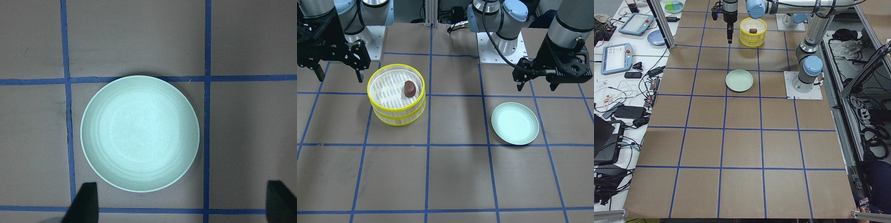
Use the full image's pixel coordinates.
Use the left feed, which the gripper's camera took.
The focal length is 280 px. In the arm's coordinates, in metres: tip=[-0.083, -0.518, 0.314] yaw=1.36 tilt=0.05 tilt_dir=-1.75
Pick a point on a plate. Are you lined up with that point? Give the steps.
Plate: at (140, 133)
Where the gripper would land: (176, 103)
Gap right in the picture ≈ -0.063 m
Gap up in the picture ≈ -0.054 m
Picture right, in the arm's axes = (cos(yaw), sin(yaw)) = (cos(1.36), sin(1.36)) = (0.209, 0.978)
Picture up, in the arm's axes = (-sin(yaw), cos(yaw)) = (-0.978, 0.209)
Move = gap right × picture right + gap up × picture up = -0.063 × (0.209, 0.978) + (-0.054) × (-0.978, 0.209) = (0.040, -0.073) m
Target = tip + move = (-0.083, -0.518) + (0.040, -0.073) = (-0.043, -0.591) m
Distance to move = √(0.040² + (-0.073)²) = 0.083 m
Lined up (within 0.02 m)? 0.083 ≥ 0.02, so no
